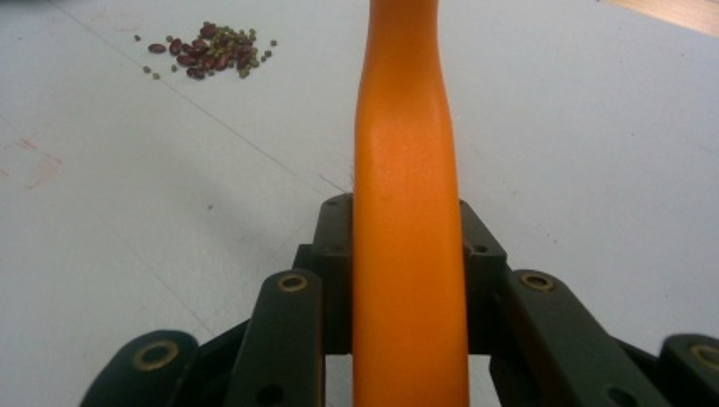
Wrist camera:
measured depth of the surface at column 636, row 151 (centimetres): 22.8
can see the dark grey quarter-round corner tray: N
the beans at column 207, row 51 depth value (centimetres): 28.1
